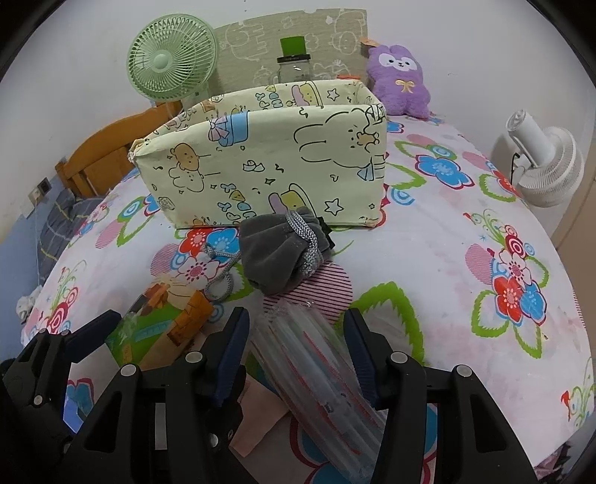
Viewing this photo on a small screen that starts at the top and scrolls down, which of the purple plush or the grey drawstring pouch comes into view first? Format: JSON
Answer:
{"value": "the purple plush"}
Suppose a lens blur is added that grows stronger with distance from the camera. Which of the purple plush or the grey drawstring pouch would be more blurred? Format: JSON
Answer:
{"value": "the purple plush"}
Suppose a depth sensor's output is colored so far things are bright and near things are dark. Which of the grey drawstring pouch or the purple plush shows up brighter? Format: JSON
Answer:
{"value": "the purple plush"}
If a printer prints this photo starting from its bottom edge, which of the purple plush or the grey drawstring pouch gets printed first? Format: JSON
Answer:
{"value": "the grey drawstring pouch"}
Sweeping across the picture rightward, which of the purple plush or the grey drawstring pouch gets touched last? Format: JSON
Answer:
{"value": "the purple plush"}
